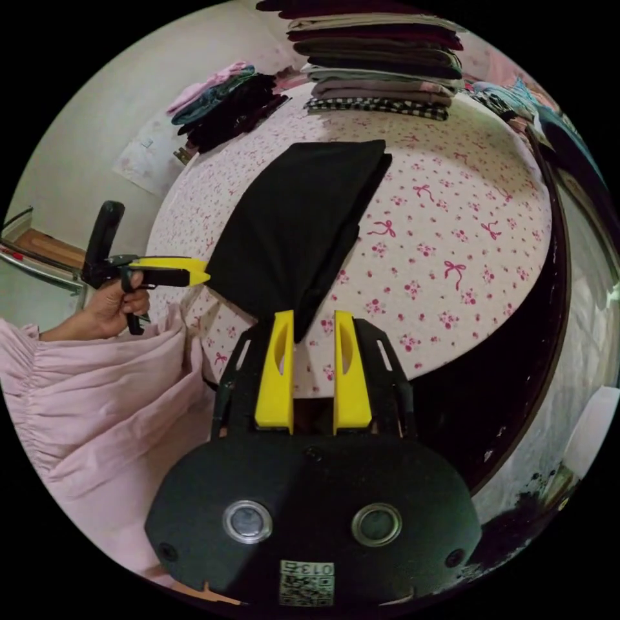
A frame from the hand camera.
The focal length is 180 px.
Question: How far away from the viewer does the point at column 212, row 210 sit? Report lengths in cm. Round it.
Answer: Approximately 39 centimeters.

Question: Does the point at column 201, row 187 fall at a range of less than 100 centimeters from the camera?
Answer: yes

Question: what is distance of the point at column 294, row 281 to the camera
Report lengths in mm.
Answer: 236 millimeters from the camera.

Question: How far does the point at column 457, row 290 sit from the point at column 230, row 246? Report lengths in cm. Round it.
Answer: ~36 centimeters

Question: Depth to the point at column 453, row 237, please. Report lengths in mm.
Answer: It's about 172 millimeters away.

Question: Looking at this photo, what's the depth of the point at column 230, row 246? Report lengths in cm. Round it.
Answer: 31 centimeters or so.

